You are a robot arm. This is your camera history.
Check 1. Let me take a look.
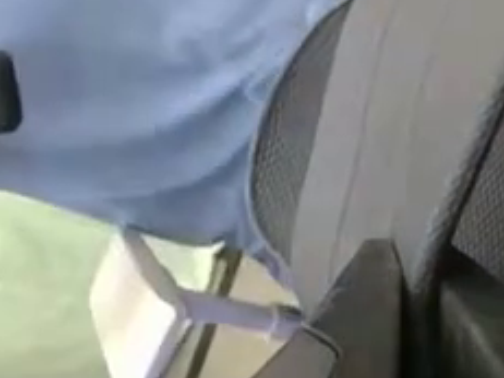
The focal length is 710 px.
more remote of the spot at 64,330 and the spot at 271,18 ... The spot at 64,330.
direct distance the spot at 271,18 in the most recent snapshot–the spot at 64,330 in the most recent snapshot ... 1.440 m.
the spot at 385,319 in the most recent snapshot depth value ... 0.076 m.
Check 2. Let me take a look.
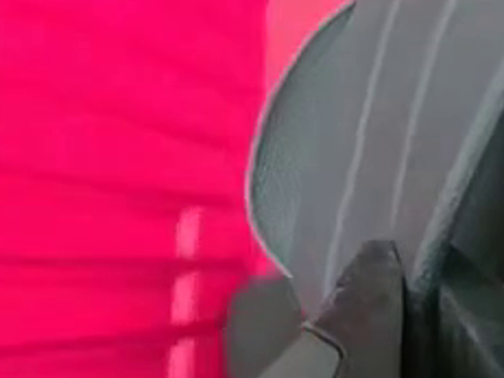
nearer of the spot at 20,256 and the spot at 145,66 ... The spot at 20,256.
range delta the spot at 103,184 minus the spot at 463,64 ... 0.198 m.
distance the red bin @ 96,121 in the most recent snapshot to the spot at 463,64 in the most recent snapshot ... 0.218 m.
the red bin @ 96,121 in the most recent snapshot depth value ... 0.298 m.
